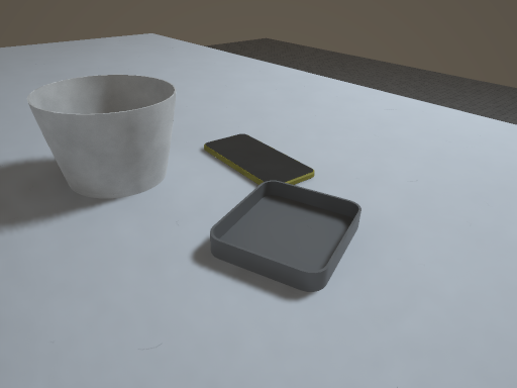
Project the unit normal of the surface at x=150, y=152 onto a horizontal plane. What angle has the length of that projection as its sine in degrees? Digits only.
79
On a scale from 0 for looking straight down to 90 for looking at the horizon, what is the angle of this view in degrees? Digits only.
60
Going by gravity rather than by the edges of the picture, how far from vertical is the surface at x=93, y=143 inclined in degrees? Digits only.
11
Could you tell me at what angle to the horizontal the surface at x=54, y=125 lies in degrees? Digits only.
81
